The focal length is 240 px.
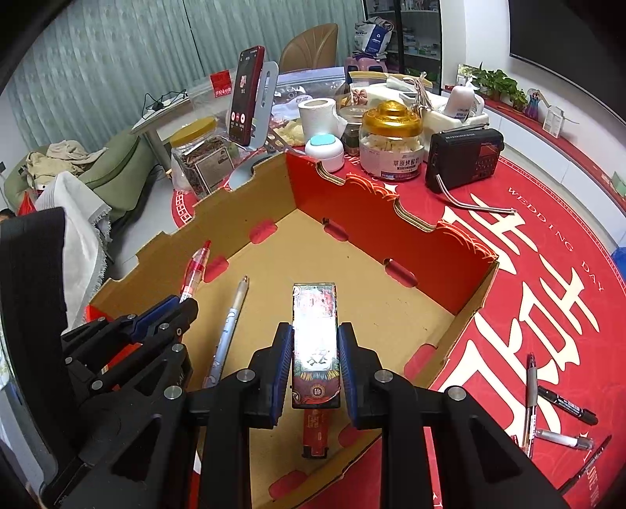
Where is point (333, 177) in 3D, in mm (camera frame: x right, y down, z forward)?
(18, -92, 232)

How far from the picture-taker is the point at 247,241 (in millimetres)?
297

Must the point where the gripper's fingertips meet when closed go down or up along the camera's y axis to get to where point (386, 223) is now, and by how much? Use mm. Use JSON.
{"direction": "up", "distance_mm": 76}

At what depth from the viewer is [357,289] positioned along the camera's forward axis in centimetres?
23.9

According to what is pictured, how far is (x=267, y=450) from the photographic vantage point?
15.8 centimetres

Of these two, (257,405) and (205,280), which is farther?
(205,280)

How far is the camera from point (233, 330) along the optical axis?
230mm

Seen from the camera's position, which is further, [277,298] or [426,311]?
[277,298]

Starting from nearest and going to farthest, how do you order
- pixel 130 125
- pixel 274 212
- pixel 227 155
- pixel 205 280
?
pixel 205 280
pixel 274 212
pixel 227 155
pixel 130 125

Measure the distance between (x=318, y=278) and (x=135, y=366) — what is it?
19.2 centimetres

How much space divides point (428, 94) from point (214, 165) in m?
0.424

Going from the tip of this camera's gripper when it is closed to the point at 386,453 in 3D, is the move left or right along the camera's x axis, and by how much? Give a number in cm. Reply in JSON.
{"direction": "right", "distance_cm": 1.7}

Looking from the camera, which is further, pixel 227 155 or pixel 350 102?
pixel 227 155

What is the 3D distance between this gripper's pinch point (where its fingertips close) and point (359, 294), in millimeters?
115

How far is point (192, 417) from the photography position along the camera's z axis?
0.202 feet

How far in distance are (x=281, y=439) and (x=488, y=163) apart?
1.517 feet

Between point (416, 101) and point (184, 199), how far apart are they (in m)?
0.581

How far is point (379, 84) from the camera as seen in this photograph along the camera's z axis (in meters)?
0.394

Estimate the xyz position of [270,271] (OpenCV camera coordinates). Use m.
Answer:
(-0.050, 0.003, 0.269)

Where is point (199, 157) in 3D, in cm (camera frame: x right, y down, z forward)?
(-23.0, -21.9, 40.6)

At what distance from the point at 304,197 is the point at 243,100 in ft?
0.628

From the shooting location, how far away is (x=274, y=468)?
148 mm

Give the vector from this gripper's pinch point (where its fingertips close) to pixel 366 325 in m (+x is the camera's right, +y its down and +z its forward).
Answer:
(0.046, 0.016, 0.087)

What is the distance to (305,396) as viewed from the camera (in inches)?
4.14

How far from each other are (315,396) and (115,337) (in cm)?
14.1

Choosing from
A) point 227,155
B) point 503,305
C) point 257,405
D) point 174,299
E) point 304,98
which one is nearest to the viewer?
point 257,405

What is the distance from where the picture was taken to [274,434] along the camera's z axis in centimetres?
16.7
